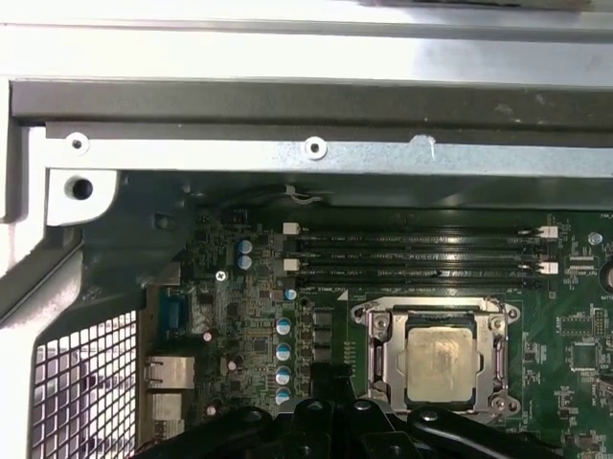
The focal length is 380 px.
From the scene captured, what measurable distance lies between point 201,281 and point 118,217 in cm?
12.2

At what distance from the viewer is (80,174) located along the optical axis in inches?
3.17

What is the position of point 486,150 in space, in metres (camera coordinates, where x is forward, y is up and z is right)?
(0.081, 0.018, 0.039)

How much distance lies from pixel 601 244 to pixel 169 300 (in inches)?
10.41

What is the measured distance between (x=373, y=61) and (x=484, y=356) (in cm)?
20.1

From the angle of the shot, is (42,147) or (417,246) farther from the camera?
(417,246)

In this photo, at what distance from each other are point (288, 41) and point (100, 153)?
0.213 metres

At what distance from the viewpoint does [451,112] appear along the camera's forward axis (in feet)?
0.260

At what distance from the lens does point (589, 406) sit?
22.9cm

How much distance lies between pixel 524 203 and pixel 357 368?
0.136 metres

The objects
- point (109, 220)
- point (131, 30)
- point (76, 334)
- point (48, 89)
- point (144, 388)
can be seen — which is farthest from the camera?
point (131, 30)

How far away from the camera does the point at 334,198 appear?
8.23 inches

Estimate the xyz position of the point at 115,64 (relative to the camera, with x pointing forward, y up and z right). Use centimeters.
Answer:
(25.2, 11.4, -12.6)

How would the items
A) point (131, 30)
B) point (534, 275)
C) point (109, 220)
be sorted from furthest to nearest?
point (131, 30) > point (534, 275) > point (109, 220)

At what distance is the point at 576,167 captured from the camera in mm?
81

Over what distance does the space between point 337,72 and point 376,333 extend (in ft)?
0.566

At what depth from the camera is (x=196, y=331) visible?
224 mm

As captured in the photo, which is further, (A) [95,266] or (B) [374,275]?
(B) [374,275]

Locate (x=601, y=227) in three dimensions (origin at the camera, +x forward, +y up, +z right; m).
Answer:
(0.232, 0.004, 0.184)

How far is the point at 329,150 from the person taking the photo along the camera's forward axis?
0.080 metres

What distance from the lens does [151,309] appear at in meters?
0.203

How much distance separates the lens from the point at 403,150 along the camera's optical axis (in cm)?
8.0

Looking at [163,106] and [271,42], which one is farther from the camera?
[271,42]
